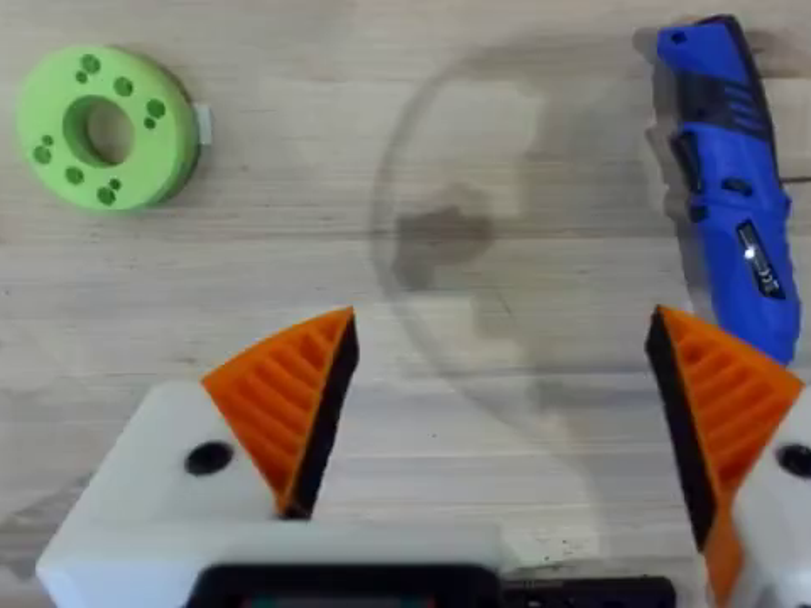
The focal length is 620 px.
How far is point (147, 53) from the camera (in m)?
0.34
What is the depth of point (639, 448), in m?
0.41
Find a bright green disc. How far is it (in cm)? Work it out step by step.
Location: (85, 76)
Endpoints: (107, 48), (107, 210)
Apparent size = 210 − 48 = 162 px
True size ≈ 8.6 cm
Distance from the camera = focal length × true size / apparent size = 620 × 8.6 / 162 = 32.9 cm
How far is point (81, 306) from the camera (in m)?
0.38
